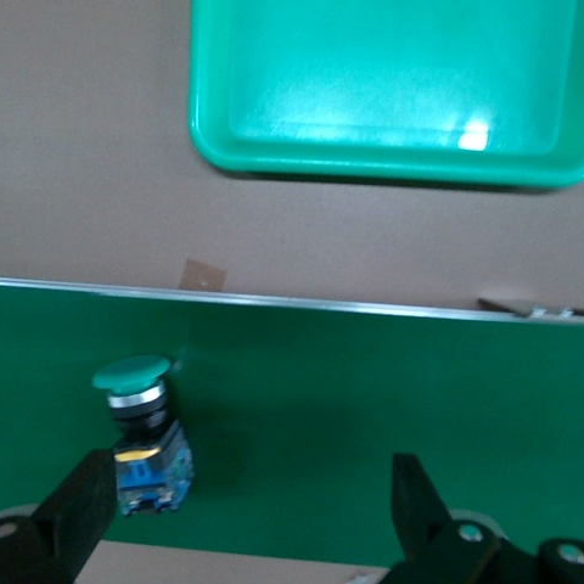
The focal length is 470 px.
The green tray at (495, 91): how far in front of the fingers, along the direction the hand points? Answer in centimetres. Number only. 15.0
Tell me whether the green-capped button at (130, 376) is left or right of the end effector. left
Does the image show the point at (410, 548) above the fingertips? no
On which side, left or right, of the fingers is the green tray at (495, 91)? right
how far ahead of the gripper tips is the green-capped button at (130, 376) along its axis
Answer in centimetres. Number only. 8.5
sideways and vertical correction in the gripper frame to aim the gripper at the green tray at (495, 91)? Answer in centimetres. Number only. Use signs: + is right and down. (14.3, -17.1)
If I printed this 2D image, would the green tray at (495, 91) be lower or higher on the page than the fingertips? higher
